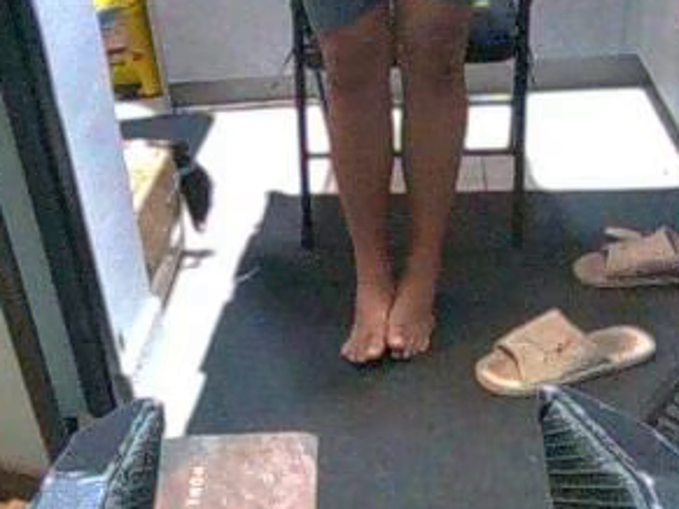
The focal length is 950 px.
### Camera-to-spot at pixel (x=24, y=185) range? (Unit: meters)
1.16 m

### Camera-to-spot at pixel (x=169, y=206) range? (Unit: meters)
1.70 m

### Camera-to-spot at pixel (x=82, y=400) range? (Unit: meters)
1.32 m

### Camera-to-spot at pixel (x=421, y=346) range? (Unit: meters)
1.51 m

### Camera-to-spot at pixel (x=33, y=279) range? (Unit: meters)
1.19 m

